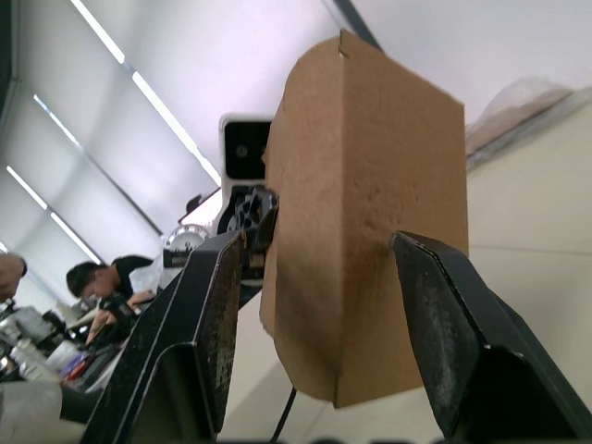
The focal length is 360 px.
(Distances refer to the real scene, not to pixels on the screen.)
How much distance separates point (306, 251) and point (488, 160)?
1.894ft

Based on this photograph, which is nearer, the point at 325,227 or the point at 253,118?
the point at 325,227

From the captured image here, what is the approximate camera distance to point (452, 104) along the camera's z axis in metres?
0.128

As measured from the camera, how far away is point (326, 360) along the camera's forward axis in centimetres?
9.3

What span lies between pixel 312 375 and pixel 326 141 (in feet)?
0.209

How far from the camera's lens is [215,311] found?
67 millimetres

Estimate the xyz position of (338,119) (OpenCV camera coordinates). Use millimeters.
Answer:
(14, -27, 98)

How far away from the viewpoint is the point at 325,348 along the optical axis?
0.094 meters

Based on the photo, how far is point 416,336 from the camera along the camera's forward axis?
0.081m

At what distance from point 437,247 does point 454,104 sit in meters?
0.075

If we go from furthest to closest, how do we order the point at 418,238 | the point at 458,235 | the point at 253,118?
the point at 253,118 > the point at 458,235 > the point at 418,238

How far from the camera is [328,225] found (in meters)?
0.097

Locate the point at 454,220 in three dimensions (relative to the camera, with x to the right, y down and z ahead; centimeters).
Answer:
(5.8, 0.1, 12.4)

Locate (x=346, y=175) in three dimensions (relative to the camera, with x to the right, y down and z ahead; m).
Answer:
(0.016, -0.011, 0.096)

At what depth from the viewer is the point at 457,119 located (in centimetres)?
12.9

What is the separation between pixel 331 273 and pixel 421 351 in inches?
1.11

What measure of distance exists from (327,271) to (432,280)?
0.096 feet

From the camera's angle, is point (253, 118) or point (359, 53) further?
point (253, 118)

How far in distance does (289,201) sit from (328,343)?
0.043 meters

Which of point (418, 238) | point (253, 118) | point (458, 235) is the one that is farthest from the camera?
point (253, 118)

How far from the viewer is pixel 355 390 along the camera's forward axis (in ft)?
0.303

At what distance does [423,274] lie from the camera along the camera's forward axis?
0.255ft

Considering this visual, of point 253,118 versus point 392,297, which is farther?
point 253,118
